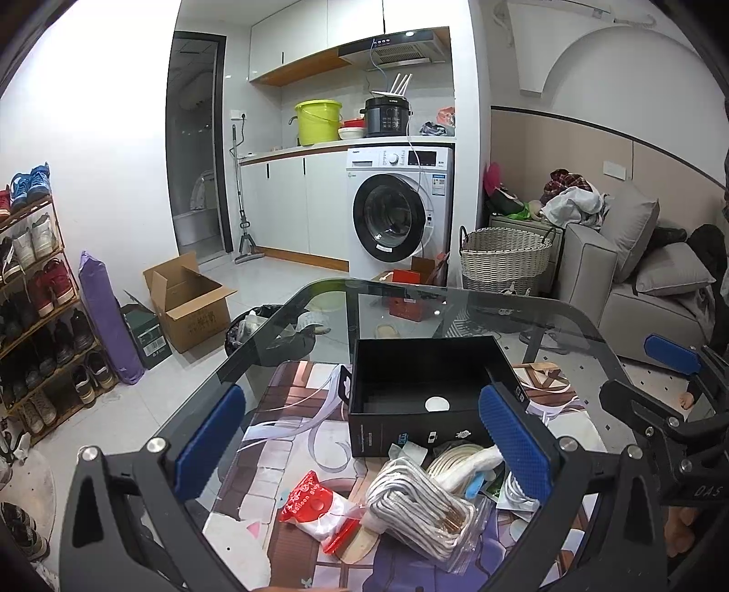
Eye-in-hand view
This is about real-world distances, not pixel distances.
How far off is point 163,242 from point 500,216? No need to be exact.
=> 180 centimeters
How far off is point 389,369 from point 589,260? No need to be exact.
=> 105 centimeters
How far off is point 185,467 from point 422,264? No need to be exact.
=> 143 centimeters
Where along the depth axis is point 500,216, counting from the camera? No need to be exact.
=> 135 centimeters
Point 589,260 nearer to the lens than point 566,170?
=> Yes
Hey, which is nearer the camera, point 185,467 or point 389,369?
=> Point 185,467
